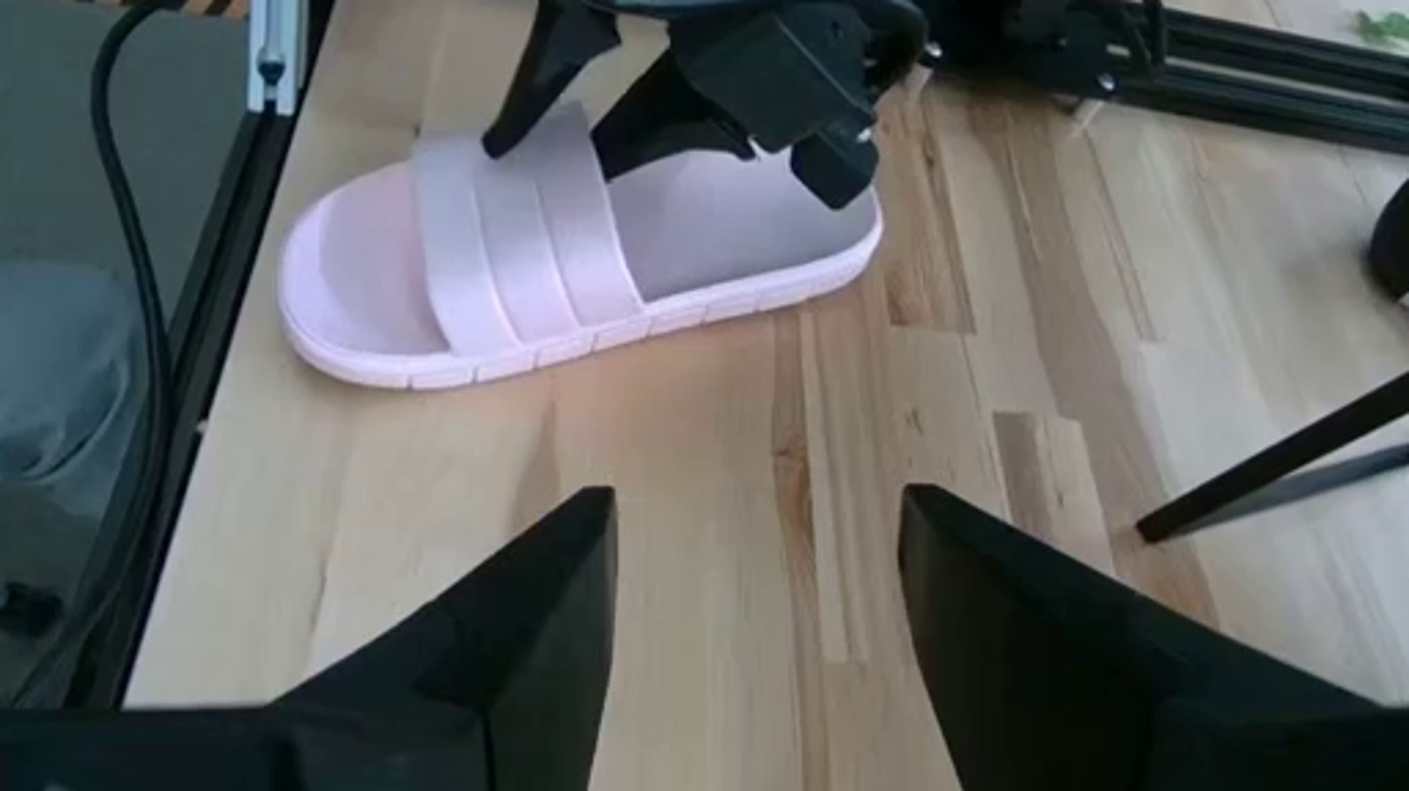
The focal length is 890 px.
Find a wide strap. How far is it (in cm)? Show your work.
Location: (525, 262)
Endpoints: (426, 257), (607, 203)
Span in pixels = sqrt((607 - 426)^2 + (257 - 203)^2) = 189 px
Actual span: about 6.9 cm
Distance from the camera = focal length * actual span / span in pixels = 890 * 6.9 / 189 = 32.5 cm
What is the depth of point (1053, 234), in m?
0.463
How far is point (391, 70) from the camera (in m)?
0.424
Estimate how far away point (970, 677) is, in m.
0.086
